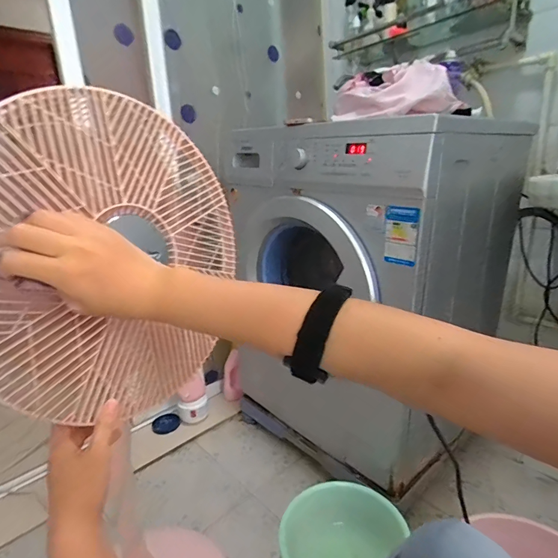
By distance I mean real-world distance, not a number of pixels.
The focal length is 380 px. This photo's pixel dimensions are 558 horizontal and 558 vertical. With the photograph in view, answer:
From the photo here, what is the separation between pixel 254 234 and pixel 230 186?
167 millimetres

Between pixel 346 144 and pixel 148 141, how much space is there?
1.388 ft

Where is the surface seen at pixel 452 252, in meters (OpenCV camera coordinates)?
(0.462, -0.071, 1.006)

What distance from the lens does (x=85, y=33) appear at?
48.55 inches

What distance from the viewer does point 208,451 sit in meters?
1.166

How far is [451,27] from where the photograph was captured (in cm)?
135.9

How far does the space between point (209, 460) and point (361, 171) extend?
0.920 metres

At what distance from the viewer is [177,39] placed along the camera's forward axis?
1.207 metres

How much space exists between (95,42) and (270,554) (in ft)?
5.113

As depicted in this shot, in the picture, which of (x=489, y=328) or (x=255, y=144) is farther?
(x=489, y=328)

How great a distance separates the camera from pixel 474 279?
106.3 centimetres

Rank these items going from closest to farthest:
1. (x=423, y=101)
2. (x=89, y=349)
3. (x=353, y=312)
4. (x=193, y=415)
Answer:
(x=353, y=312), (x=89, y=349), (x=423, y=101), (x=193, y=415)

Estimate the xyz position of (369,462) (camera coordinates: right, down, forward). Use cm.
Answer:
(22.2, 44.9, 92.7)

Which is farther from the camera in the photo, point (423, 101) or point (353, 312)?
point (423, 101)

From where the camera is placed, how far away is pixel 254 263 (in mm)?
1038

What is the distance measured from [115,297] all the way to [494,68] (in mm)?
1463

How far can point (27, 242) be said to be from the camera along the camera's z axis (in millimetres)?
287

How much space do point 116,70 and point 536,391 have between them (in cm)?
146.0

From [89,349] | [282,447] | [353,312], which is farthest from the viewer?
[282,447]

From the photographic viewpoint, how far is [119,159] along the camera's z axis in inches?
16.33

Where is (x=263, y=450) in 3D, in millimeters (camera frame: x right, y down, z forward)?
(-46, 518, 1141)

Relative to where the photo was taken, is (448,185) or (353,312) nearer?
(353,312)

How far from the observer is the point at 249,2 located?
133.1 cm
